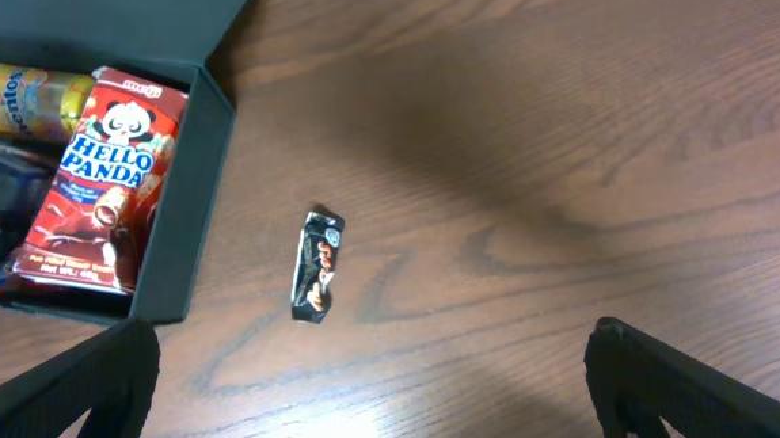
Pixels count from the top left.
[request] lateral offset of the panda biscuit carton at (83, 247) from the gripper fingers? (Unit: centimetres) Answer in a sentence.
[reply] The side-to-side move that centers the gripper on the panda biscuit carton at (83, 247) is 17.0 centimetres to the left.
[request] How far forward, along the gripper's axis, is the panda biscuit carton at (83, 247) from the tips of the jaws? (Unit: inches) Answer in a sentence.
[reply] Along the tool axis, the panda biscuit carton at (83, 247) sits beyond the tool tip by 5.8 inches.
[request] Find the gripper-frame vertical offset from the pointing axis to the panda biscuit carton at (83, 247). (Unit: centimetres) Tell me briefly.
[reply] The gripper should go 6.5 centimetres down.
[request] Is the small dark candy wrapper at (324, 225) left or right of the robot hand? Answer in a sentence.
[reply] To reach the small dark candy wrapper at (324, 225), the hand has to go left.
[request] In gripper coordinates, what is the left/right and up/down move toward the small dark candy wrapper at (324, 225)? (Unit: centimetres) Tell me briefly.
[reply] Move 3.7 centimetres to the left and 9.8 centimetres down.
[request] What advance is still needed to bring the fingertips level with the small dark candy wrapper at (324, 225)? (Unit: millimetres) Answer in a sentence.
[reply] Measured along the approach axis, the fingertips are short of the small dark candy wrapper at (324, 225) by 234 millimetres.
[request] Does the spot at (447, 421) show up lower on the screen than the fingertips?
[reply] Yes.
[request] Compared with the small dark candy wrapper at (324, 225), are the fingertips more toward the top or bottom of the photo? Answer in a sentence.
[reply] The fingertips are closer to the bottom edge than the small dark candy wrapper at (324, 225).
